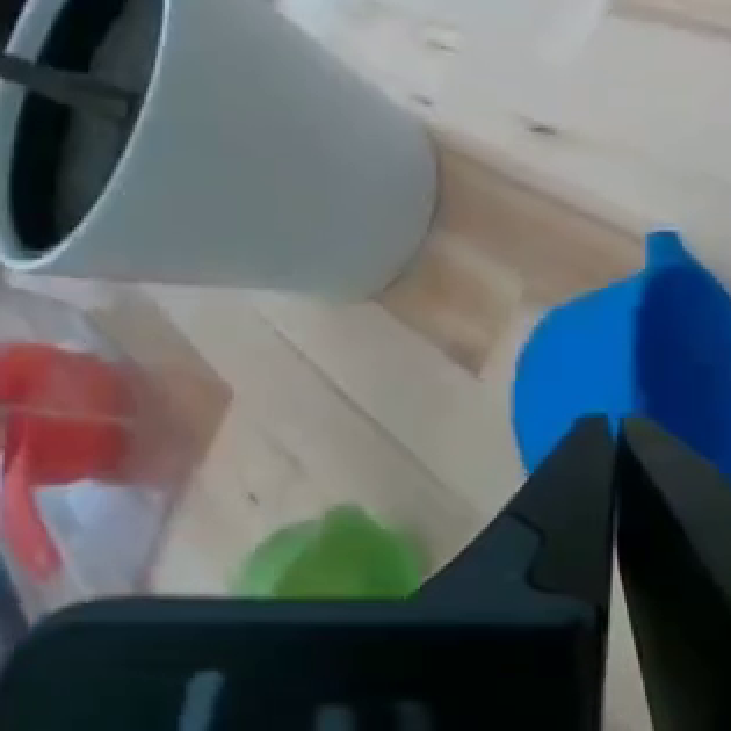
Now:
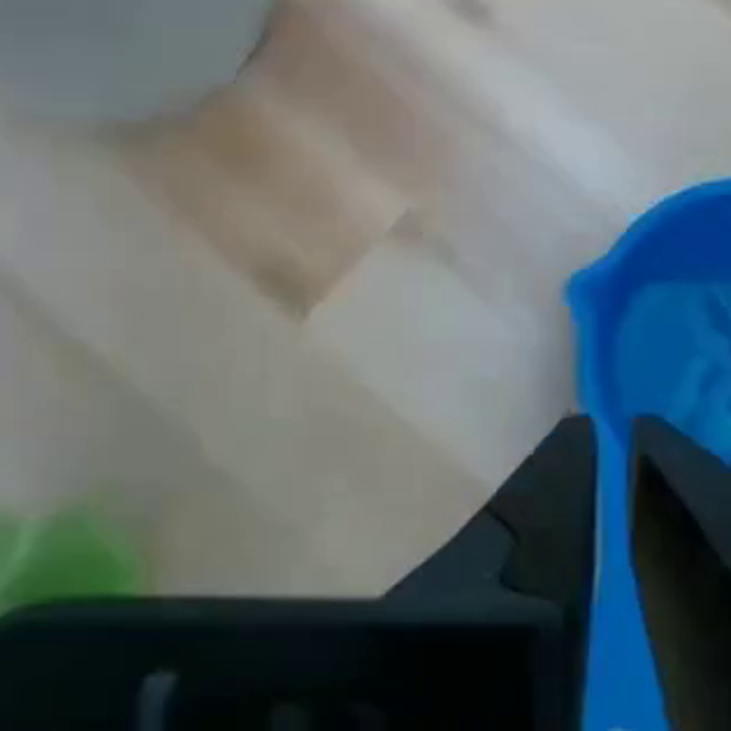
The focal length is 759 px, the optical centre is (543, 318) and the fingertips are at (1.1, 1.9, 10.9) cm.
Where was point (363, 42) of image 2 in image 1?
[486, 180]
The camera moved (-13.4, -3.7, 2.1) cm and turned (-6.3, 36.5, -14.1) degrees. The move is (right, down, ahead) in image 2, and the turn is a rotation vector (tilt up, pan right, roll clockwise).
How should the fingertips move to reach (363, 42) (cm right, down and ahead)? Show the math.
Same point in image 1: (486, 180)
Lens distortion: small
Without the rotation = (486, 180) rotated by (6.3, -36.5, 14.1) degrees = (-50, -53)
Parallax in x = -50 - 363 = -413 px
Pixels from centre = -50 - 543 = -593 px
Depth = (focal length * move right - pixels from centre * move ahead) / parallax = (759 * (-13.4) - (-593) * 2.1) / (-413) = (-10170.6 - (-1245.3)) / (-413) = -8925.3 / (-413) = 21.6 cm
Right of the camera = (x - centre x) * depth / focal length = (363 - 543) * 21.6 / 759 = -5.1 cm
Down from the camera = (y - centre y) * depth / focal length = (42 - 318) * 21.6 / 759 = -7.9 cm
Offset = (right, down, depth) - fingertips = (-5.1, -7.9, 21.6) - (1.1, 1.9, 10.9) = (-6.2, -9.8, 10.7) cm
Would the fingertips close on that exact spot? no
